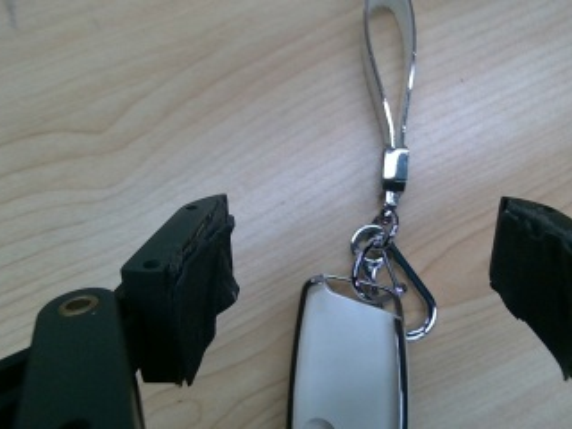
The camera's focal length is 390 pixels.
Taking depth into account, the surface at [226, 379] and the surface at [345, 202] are 81 mm apart.
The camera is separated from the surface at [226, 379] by 147 mm.
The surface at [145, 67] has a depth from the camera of 177 mm.
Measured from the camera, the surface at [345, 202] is 154 mm away.
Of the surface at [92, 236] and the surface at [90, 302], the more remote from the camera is the surface at [92, 236].
